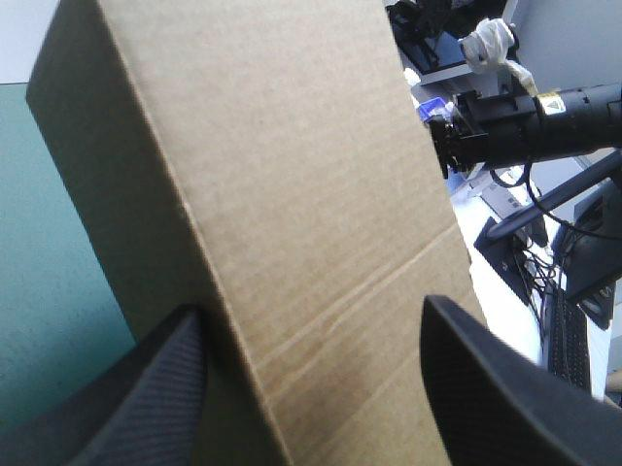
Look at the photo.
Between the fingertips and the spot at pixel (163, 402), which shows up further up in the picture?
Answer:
In the picture, the fingertips appear further up.
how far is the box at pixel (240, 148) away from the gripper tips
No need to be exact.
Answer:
Looks like 5cm.
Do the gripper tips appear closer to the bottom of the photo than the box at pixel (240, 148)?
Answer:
Yes.
